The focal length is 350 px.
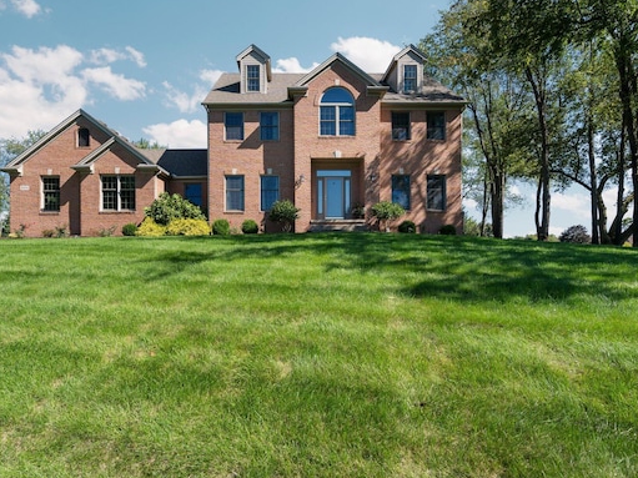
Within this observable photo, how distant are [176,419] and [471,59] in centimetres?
2301

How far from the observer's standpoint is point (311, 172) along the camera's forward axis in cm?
1962

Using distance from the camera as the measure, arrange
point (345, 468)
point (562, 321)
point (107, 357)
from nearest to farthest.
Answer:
point (345, 468), point (107, 357), point (562, 321)

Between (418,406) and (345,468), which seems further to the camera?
(418,406)

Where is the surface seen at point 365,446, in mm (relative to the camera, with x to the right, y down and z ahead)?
(299, 1378, 2351)

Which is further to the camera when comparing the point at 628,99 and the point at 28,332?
the point at 628,99

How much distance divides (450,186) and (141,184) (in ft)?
54.9

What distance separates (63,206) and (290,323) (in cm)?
2036

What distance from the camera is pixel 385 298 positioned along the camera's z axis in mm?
5184

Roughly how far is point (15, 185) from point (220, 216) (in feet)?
38.8

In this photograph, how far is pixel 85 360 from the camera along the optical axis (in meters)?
3.38

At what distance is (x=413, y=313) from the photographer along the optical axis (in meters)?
4.62

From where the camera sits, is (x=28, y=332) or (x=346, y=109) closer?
(x=28, y=332)

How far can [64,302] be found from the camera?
4.92 meters

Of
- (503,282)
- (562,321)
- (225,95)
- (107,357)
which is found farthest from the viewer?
(225,95)

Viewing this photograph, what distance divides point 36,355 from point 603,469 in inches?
191

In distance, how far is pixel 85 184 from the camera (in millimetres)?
18238

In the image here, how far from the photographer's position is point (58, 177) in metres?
19.0

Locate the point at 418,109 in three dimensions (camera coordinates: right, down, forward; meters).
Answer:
(5.40, -7.14, 20.32)

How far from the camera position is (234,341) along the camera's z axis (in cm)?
383

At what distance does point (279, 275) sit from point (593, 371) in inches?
171

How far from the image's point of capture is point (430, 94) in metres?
20.9

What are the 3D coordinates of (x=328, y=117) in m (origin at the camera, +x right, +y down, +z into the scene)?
(0.45, -6.45, 19.19)
